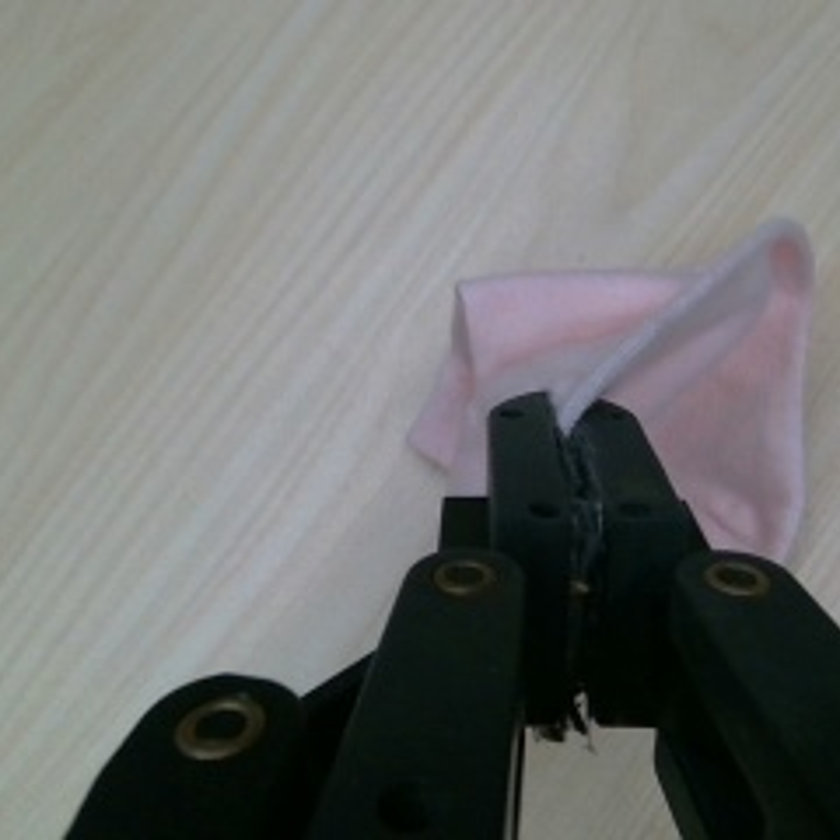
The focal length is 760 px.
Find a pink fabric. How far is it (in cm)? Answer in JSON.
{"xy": [596, 320], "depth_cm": 17.7}
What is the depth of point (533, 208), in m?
0.208
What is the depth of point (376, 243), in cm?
21.3
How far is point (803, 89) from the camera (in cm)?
20.4
